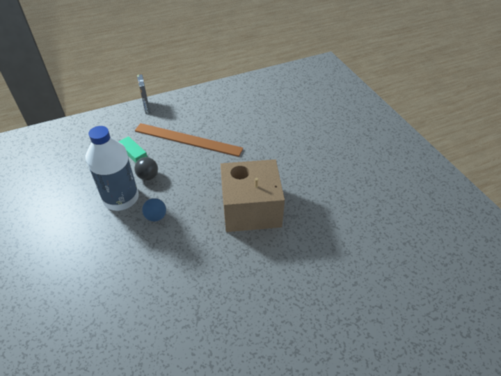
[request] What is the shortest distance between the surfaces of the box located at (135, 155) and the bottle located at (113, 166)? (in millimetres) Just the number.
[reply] 51
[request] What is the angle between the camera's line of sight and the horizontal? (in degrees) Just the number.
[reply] 48
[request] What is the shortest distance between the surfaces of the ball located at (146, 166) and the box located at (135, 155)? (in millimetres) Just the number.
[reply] 21
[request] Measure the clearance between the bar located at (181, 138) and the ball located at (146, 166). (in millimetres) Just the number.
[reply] 85
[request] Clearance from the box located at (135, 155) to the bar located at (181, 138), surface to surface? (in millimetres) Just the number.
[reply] 31
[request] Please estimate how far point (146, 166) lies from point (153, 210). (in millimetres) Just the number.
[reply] 102
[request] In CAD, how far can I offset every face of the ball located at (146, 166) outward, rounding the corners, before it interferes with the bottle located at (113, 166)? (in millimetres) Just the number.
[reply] 11
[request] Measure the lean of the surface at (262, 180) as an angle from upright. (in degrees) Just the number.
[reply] 90
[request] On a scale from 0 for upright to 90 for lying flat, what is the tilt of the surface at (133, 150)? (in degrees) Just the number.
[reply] 89
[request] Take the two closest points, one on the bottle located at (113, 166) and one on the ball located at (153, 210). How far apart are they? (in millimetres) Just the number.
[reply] 32
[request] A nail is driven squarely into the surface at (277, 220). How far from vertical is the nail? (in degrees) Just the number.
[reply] 90
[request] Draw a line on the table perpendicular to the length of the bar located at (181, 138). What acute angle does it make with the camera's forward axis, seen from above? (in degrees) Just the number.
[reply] 19
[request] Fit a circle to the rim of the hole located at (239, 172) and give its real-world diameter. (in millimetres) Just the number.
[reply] 32
